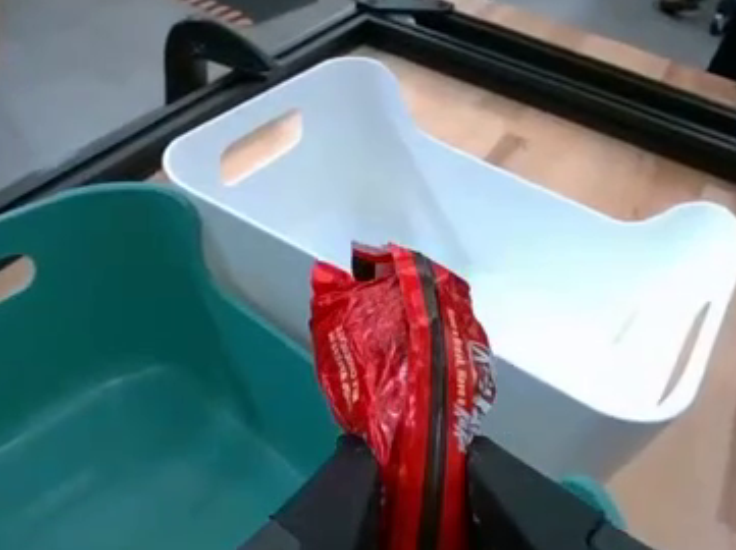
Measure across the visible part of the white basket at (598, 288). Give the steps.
Actual span ~ 19.3 cm
Edges: (169, 145), (705, 370)
Span in pixels = sqrt((705 - 169)**2 + (370 - 145)**2) = 581 px
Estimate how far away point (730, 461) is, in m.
0.278
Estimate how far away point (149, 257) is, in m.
0.231
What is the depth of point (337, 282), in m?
0.124
